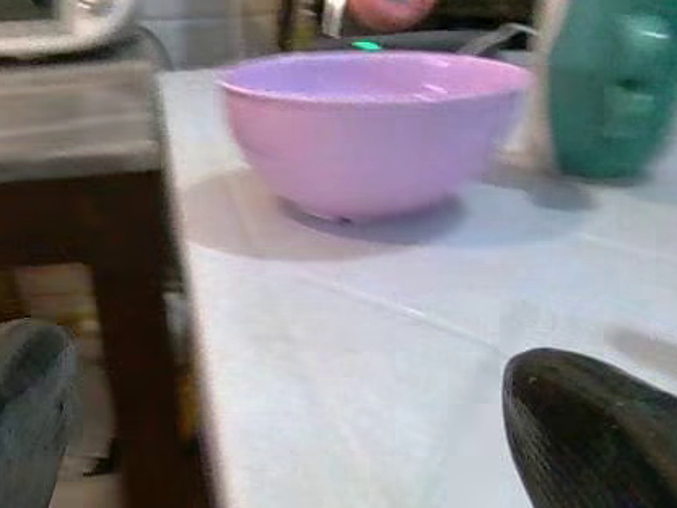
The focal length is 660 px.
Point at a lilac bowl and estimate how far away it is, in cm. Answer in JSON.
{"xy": [373, 129], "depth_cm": 25.7}
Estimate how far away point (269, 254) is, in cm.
29.2
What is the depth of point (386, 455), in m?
0.17
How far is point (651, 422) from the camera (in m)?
0.07
